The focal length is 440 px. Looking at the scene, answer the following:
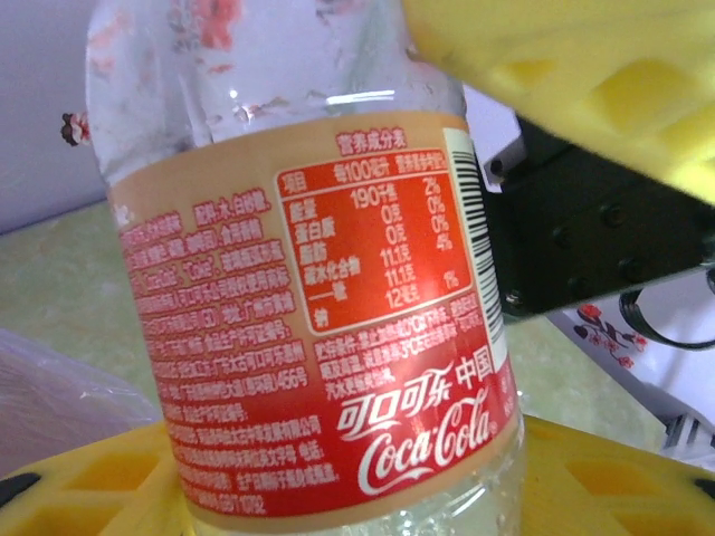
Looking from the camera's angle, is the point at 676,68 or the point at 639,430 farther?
the point at 639,430

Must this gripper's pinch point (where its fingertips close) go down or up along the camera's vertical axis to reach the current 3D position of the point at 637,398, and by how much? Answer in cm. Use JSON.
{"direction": "down", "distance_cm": 16.8}

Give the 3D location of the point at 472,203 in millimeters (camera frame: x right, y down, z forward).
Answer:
(16, -9, 63)

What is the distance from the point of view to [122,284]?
0.490 metres

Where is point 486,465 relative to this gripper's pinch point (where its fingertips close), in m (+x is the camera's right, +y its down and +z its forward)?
(0.016, -0.003, -0.036)

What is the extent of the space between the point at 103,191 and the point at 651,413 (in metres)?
0.806

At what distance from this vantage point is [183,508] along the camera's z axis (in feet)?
0.203

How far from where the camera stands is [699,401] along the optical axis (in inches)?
24.45

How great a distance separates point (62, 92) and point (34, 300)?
0.705 feet

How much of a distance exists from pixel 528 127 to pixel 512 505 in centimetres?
10.9

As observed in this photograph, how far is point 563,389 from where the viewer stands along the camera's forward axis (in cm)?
59.4

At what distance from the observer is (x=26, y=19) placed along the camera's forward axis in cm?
37.7

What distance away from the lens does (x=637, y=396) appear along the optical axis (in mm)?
661

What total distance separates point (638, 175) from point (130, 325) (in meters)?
0.482

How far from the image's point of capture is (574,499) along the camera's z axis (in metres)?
0.054

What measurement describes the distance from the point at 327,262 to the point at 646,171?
0.049 metres

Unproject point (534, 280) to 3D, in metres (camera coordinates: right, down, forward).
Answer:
(0.056, 0.004, 0.139)

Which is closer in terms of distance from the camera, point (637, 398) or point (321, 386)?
point (321, 386)

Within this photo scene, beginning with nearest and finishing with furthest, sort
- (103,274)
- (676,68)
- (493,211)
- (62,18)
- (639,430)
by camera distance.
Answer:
(676,68) → (493,211) → (62,18) → (103,274) → (639,430)

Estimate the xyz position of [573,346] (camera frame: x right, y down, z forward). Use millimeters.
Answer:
(320, 117, 647)

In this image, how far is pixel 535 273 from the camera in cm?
13.9

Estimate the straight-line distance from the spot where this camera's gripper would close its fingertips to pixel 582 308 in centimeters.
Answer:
68.1

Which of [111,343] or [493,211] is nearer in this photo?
[493,211]

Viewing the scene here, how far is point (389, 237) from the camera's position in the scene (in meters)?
0.053

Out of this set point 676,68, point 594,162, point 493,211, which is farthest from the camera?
point 493,211

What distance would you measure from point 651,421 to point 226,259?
2.414 feet

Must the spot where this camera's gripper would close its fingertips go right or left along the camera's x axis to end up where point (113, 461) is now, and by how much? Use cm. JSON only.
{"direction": "left", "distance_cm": 4.0}
